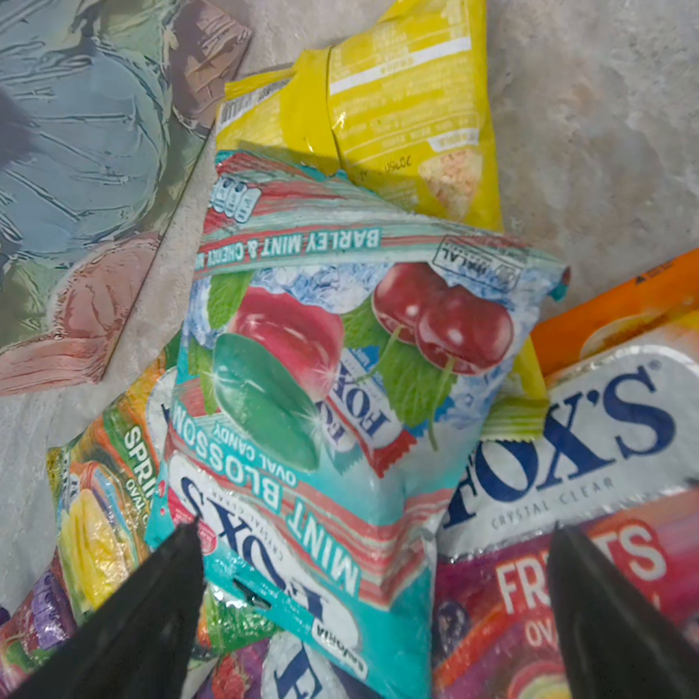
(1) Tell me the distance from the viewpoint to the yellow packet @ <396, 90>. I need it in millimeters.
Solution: 142 mm
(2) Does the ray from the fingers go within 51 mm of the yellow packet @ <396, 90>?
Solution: No
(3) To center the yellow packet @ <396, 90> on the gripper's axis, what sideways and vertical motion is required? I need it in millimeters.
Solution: 8 mm to the right, then 75 mm up
